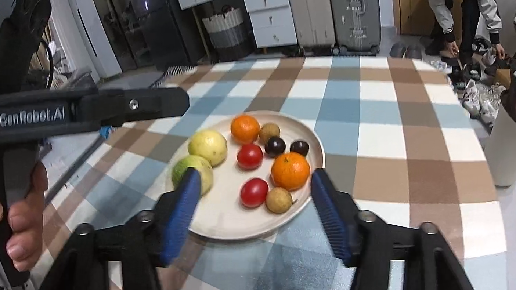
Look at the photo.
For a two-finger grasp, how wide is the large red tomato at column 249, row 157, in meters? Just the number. 0.035
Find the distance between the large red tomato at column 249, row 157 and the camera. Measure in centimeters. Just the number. 29.5
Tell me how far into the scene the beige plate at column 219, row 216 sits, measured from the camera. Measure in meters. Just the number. 0.254
